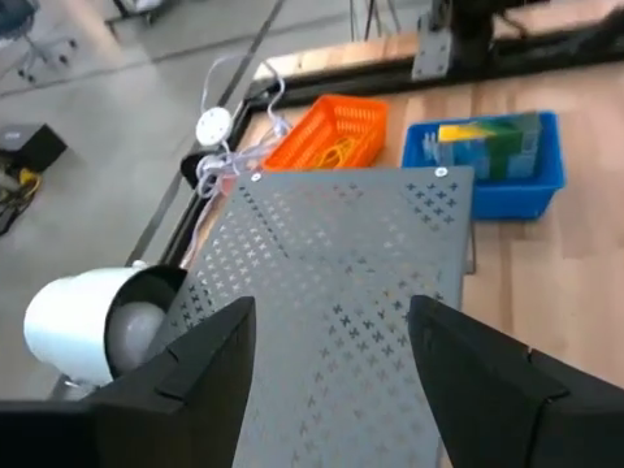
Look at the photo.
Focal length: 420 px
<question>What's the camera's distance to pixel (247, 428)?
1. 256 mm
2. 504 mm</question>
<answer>1</answer>
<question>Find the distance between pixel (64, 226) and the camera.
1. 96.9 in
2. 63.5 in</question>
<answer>1</answer>
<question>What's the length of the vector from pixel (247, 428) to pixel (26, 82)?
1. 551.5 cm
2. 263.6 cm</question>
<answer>1</answer>
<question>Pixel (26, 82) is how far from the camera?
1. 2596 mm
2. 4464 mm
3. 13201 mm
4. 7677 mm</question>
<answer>2</answer>
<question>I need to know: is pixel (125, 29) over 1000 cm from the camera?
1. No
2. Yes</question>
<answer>1</answer>
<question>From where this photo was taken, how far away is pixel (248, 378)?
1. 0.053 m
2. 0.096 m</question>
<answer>2</answer>
